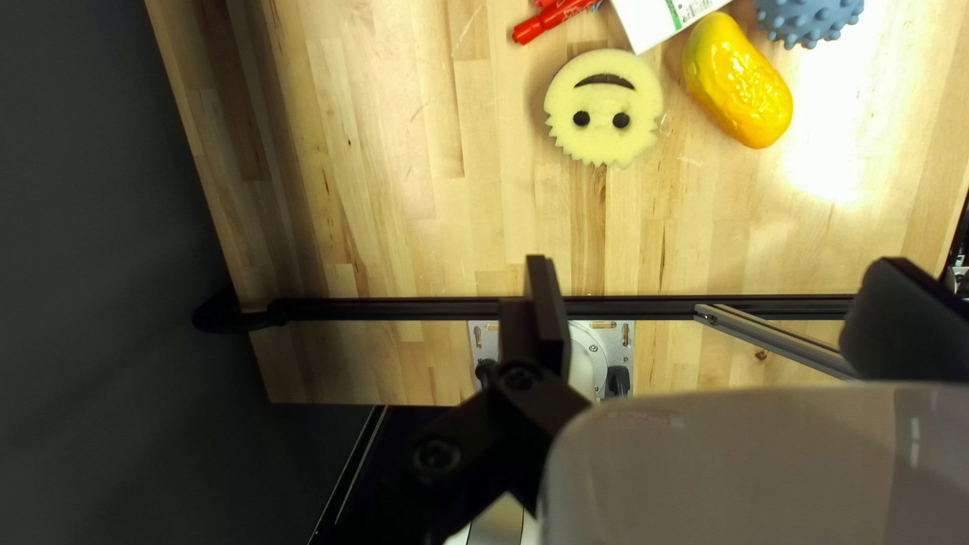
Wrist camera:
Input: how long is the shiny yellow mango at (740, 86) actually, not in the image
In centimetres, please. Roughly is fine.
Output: 11 centimetres.
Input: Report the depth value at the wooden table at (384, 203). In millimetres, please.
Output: 575 millimetres.
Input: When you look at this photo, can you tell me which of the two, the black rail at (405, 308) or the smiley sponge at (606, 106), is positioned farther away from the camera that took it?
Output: The black rail.
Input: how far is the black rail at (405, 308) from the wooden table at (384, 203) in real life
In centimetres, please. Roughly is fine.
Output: 12 centimetres.
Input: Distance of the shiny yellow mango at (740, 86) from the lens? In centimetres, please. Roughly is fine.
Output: 44 centimetres.
